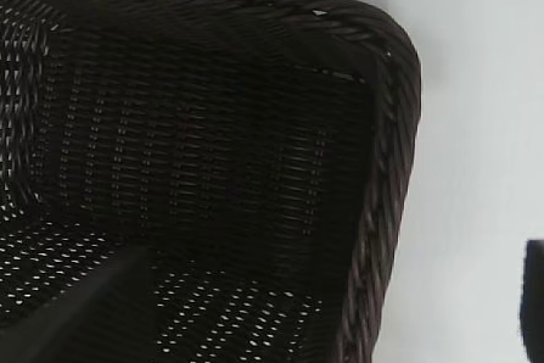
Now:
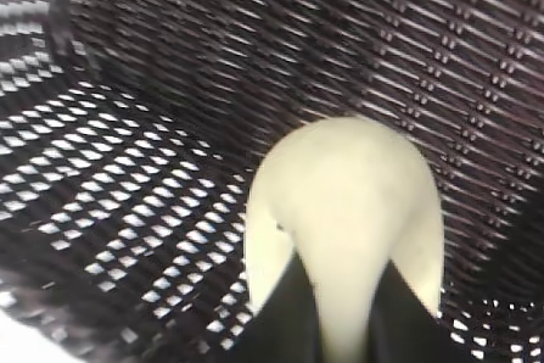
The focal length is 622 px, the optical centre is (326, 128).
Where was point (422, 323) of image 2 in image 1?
on the gripper
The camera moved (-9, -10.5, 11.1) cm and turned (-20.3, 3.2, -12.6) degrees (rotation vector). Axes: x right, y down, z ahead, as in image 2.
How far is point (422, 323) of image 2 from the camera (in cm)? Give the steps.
Same point in image 1: it moves with the camera, so can't triangulate
Depth ≈ 8.7 cm
